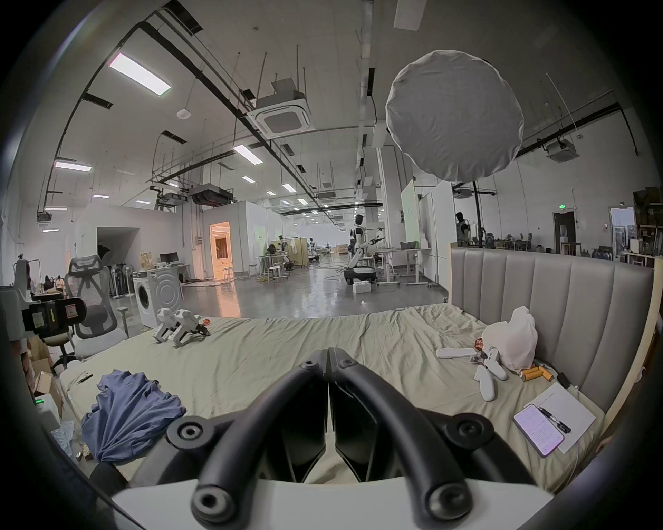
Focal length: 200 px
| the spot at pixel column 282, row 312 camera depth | 10 ft |
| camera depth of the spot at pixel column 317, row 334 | 3 ft |
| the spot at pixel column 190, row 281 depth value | 21 ft |
